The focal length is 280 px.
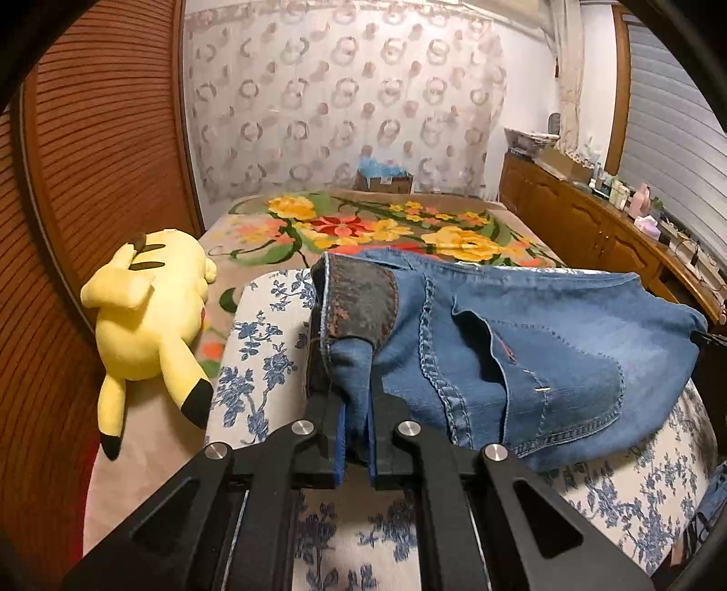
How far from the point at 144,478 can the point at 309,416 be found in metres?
0.465

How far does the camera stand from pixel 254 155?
1569 millimetres

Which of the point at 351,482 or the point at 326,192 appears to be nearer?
the point at 351,482

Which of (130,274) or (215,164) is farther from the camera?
(215,164)

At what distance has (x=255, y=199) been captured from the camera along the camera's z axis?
1.147 m

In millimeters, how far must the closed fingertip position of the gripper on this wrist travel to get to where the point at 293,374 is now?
111

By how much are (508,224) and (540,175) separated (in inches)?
29.19

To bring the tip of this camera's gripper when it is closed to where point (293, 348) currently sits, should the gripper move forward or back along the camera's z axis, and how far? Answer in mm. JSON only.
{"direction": "forward", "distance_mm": 116}

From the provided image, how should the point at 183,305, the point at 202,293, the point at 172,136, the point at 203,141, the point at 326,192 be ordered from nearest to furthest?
the point at 183,305 → the point at 202,293 → the point at 172,136 → the point at 326,192 → the point at 203,141

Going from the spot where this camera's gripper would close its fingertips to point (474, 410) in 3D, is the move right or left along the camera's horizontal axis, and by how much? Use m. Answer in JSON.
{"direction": "right", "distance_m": 0.053}

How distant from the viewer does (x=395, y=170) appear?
5.511ft

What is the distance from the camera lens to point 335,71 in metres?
1.289

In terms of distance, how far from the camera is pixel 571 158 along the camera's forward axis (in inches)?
46.61

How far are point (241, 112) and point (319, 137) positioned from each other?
547 mm

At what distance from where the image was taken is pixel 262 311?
281 millimetres

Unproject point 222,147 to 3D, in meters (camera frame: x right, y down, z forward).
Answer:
(-0.886, -1.048, 1.500)

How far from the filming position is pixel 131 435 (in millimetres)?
340

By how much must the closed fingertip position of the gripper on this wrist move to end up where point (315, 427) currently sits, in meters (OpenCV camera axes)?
(-0.012, 0.001, -0.053)

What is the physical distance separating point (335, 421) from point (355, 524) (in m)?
0.116

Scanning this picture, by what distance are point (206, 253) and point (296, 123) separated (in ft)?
4.020

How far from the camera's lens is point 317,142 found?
1.584 meters

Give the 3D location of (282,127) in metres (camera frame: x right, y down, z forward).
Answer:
(-0.463, -1.129, 1.480)

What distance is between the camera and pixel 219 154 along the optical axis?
5.009 ft

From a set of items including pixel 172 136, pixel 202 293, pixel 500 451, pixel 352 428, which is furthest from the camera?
pixel 172 136

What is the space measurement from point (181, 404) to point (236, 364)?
17.3cm

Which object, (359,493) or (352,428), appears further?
(359,493)

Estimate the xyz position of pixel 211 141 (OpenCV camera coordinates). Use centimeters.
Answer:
(-95.7, -109.3, 145.8)
